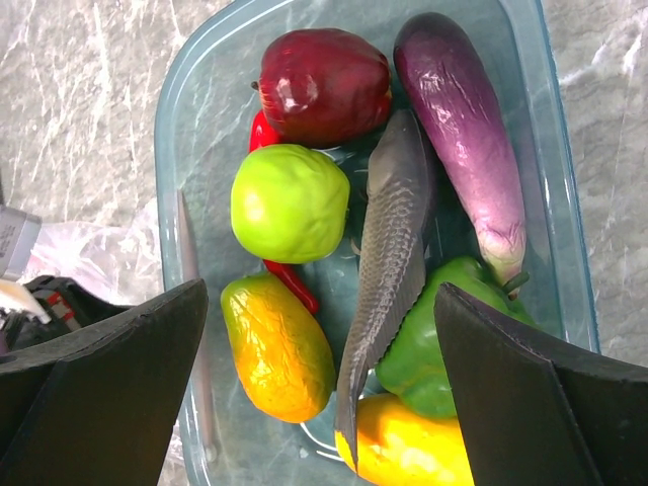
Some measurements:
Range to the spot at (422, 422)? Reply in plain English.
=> Depth: 22.8 cm.
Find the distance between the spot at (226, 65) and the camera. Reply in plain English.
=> 35.4 cm.
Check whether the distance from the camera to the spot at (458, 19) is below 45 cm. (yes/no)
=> Yes
